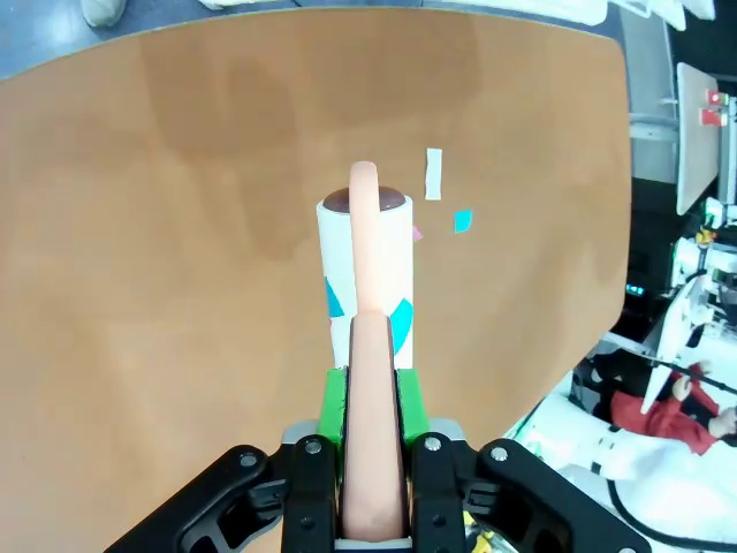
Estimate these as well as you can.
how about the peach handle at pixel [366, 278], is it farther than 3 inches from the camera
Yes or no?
Yes.
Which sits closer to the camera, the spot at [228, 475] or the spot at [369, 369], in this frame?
The spot at [228, 475].
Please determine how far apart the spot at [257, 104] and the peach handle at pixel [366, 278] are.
7.6 inches.
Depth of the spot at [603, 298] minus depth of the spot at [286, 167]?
16.9 inches.
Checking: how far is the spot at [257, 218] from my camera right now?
11.7 inches.
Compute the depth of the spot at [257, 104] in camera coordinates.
10.9 inches.
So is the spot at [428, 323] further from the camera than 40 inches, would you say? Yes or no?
No.
